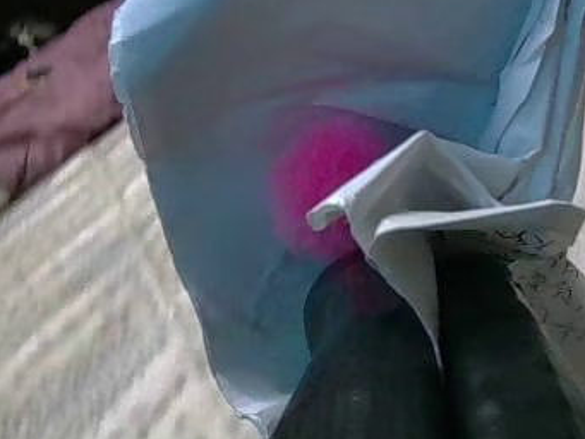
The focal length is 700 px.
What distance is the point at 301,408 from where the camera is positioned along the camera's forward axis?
0.199 feet

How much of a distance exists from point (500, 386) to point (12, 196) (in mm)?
628

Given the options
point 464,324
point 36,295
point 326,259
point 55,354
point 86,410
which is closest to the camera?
point 464,324

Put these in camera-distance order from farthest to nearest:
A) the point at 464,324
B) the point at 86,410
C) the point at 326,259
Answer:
the point at 86,410, the point at 326,259, the point at 464,324

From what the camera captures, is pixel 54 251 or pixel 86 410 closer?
pixel 86 410

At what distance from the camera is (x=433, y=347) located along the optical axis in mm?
67

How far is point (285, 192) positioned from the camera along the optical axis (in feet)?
0.343

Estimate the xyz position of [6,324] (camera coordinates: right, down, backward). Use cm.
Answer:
(-16.3, 6.1, -41.7)

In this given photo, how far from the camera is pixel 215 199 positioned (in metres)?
0.107

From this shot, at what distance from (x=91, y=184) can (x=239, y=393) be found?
1.679 feet

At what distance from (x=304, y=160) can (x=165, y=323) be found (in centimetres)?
26.8

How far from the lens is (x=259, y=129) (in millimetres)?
106

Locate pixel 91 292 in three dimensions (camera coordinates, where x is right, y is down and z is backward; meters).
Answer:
(-0.116, 0.043, -0.419)

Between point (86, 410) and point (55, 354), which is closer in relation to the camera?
point (86, 410)

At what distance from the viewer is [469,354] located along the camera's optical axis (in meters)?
0.063

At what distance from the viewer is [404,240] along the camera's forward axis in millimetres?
70

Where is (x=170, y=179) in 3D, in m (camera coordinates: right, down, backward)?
(-0.018, -0.006, -0.106)

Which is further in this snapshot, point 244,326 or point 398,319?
point 244,326

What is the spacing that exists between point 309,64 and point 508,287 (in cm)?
5.1

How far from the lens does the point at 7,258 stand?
0.509m

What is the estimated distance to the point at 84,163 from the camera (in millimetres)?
647

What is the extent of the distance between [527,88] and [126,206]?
0.443 meters
